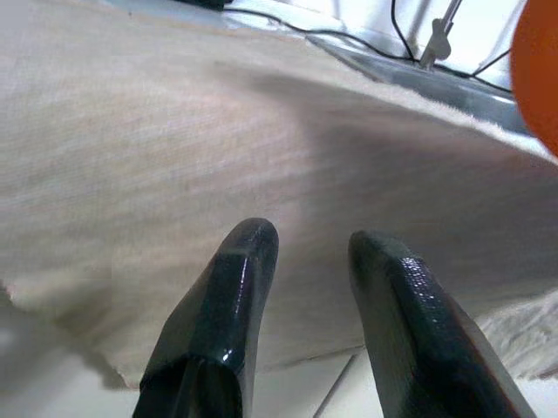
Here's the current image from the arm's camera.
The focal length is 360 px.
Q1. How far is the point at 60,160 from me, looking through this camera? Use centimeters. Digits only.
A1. 12.8

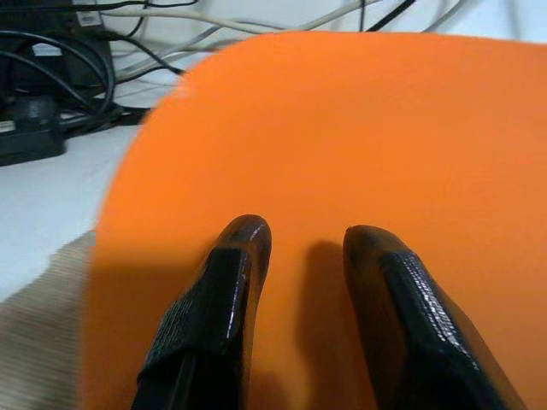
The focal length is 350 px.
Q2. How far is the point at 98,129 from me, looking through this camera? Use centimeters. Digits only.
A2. 32.7

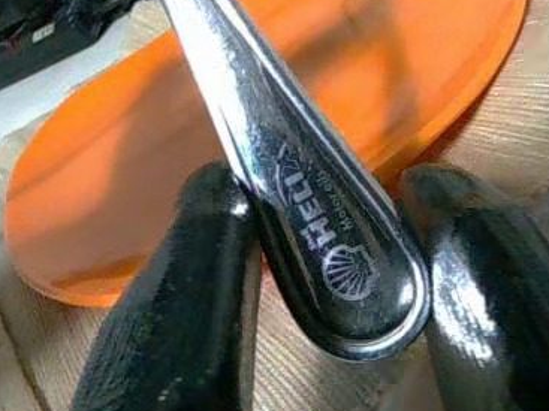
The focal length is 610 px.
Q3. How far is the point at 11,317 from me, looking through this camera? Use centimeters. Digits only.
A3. 19.5

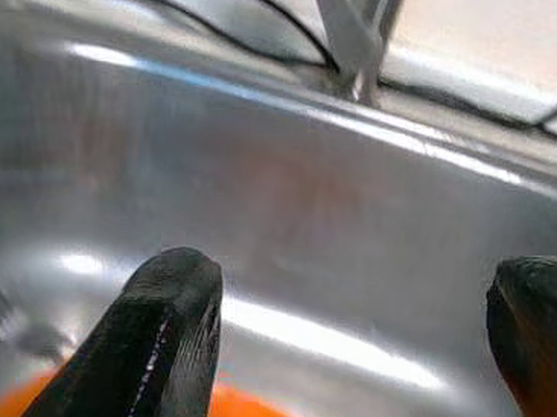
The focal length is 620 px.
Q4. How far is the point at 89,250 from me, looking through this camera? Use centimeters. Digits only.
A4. 44.7

